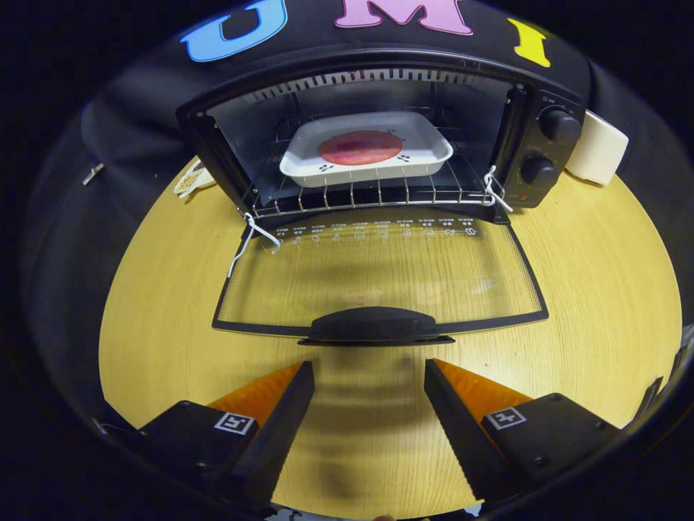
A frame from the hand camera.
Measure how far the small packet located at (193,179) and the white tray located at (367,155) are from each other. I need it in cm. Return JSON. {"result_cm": 41.9}
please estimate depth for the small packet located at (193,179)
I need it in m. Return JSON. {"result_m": 0.398}
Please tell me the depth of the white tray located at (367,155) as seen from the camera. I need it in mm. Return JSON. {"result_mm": 185}
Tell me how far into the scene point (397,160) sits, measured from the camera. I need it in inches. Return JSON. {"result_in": 7.0}
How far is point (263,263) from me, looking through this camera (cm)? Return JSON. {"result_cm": 25.4}
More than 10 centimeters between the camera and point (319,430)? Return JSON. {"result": true}
